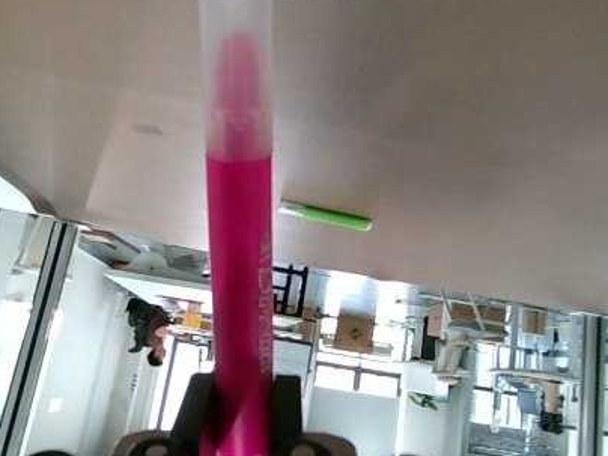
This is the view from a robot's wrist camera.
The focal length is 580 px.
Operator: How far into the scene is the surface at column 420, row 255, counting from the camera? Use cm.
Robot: It's about 94.8 centimetres away.
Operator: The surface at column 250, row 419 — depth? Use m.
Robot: That's 0.143 metres.
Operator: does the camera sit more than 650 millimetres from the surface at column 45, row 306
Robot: yes
